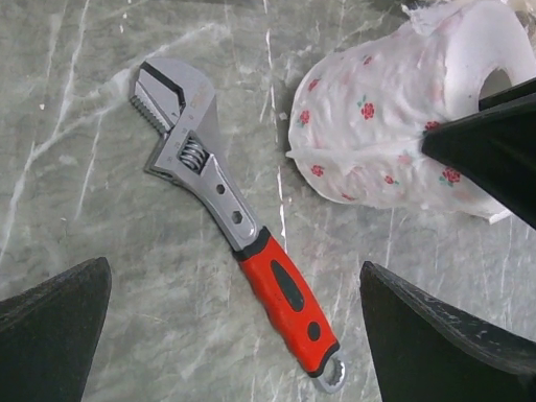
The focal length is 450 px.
Q1. Placing a thin print of this photo face down on a lightbox and looking down through the paper, which side would the printed roll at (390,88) appear on: right or left?
A1. left

Q2. Would a gripper starting at the right edge of the image have less or more risk of hitting the printed roll than one at the left edge?
A2. more

